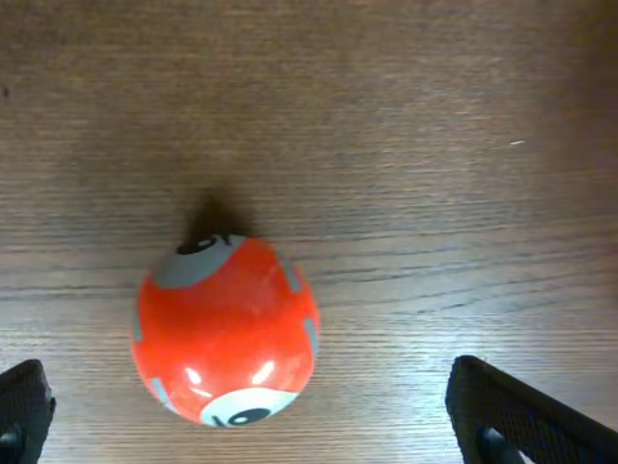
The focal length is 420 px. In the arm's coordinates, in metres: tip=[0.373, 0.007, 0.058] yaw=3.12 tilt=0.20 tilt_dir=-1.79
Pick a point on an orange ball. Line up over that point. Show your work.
Orange ball: at (228, 322)
Spot straight below the gripper: (248, 347)
Error right in the picture ≈ -0.005 m
Error up in the picture ≈ 0.006 m
Picture right, in the arm's axes = (cos(yaw), sin(yaw)) = (cos(3.12), sin(3.12)) = (-1.000, 0.022)
Picture up, in the arm's axes = (-sin(yaw), cos(yaw)) = (-0.022, -1.000)
Move = error right × picture right + error up × picture up = -0.005 × (-1.000, 0.022) + 0.006 × (-0.022, -1.000) = (0.005, -0.006) m
Goal = tip + move = (0.373, 0.007) + (0.005, -0.006) = (0.378, 0.001) m
Distance to move = √(0.005² + (-0.006)²) = 0.008 m
Already lined up (within 0.02 m)? 0.008 < 0.02, so yes
